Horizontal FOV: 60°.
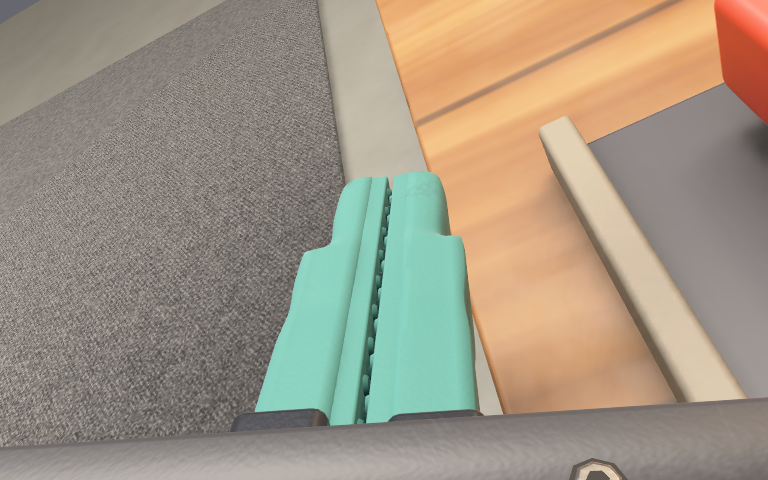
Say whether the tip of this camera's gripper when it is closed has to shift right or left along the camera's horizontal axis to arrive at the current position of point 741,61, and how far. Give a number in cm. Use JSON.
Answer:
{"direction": "right", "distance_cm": 7.5}

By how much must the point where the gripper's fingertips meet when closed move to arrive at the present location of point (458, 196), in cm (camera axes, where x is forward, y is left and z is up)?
(6.2, -2.1, 0.8)

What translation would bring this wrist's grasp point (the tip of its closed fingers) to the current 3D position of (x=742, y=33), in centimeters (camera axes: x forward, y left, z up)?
(-1.3, -7.2, 3.7)

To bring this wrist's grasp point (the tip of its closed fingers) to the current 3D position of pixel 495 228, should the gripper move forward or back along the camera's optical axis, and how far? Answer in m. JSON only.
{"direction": "forward", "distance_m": 0.046}

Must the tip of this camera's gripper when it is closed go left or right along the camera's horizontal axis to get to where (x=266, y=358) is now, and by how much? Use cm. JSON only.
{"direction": "left", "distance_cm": 25.3}

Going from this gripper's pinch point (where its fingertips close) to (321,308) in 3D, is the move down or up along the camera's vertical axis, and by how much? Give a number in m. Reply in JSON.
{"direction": "down", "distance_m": 0.017}

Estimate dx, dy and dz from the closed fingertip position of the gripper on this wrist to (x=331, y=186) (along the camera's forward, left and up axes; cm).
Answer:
(156.0, 13.8, 13.2)

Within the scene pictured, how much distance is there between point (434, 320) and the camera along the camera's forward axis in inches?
3.91

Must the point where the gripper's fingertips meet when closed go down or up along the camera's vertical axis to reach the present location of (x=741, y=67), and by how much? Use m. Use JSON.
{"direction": "up", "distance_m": 0.032}

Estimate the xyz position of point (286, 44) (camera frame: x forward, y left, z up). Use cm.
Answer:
(239.9, 35.2, 70.5)

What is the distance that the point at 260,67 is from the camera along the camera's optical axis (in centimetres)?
237.0

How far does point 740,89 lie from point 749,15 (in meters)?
0.021

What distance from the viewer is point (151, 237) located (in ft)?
6.376

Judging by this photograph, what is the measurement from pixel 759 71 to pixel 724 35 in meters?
0.014

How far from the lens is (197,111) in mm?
2364

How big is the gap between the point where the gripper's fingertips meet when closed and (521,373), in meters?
0.051

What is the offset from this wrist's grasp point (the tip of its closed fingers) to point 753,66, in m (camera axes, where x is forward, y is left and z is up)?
(-0.011, -0.075, 0.031)

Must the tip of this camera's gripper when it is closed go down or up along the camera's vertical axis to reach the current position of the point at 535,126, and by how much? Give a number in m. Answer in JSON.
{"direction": "up", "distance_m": 0.031}

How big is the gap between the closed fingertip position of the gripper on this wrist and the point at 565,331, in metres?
0.053

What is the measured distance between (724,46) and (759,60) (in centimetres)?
1.6
